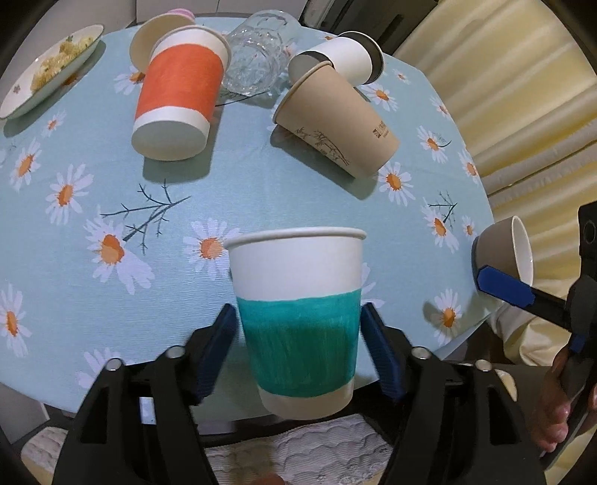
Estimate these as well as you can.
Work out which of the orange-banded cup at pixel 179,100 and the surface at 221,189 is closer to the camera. the orange-banded cup at pixel 179,100
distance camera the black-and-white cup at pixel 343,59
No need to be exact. 0.16m
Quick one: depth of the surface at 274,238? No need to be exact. 0.09m
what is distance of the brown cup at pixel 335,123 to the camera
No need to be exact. 0.14m
